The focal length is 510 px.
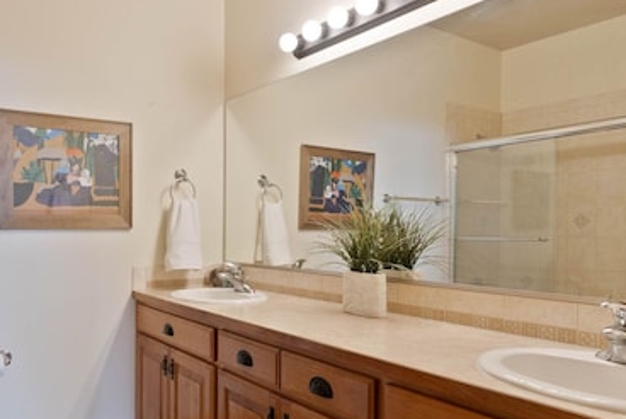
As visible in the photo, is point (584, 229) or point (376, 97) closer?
point (584, 229)

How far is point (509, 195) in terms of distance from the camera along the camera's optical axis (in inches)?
67.7

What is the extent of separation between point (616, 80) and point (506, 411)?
958 millimetres

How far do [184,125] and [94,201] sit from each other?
0.63 meters

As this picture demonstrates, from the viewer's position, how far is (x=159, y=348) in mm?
2118

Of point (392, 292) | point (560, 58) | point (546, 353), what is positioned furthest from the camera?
point (392, 292)

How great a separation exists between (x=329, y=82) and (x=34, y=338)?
169 centimetres

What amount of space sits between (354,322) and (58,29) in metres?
1.77

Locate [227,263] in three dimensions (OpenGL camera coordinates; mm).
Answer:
(-448, -276, -2581)

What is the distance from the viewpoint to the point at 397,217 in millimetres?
1938

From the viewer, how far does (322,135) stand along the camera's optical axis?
234 centimetres

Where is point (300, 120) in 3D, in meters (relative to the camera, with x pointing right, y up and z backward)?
(-0.07, 0.41, -2.42)

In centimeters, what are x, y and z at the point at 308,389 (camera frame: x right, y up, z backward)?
(-2, -50, -141)

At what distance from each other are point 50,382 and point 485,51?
6.97 ft

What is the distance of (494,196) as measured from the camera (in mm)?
1757

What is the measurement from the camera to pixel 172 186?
250 cm

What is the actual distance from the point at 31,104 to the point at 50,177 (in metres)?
0.32

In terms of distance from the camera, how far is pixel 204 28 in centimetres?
268

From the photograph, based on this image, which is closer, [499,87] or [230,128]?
[499,87]

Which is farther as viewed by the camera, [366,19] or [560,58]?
[366,19]

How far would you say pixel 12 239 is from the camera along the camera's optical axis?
1.98 m

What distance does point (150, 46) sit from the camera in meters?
2.45

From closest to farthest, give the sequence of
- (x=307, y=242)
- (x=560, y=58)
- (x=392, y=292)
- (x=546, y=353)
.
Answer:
(x=546, y=353), (x=560, y=58), (x=392, y=292), (x=307, y=242)
